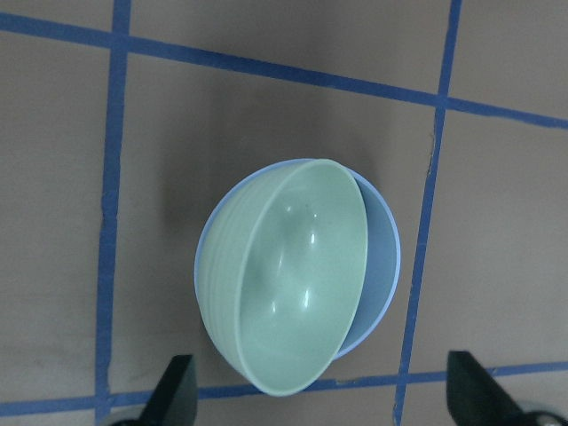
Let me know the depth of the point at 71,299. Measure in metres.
It's 0.268 metres away.

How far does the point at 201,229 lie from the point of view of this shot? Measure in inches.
That's 11.3 inches.

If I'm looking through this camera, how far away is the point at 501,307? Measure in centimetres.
Depth: 38.1 centimetres.

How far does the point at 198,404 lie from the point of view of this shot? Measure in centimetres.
I'd say 30.6 centimetres.

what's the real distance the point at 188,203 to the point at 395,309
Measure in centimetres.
About 19.2 centimetres apart.

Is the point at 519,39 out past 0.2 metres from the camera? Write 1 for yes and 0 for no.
1

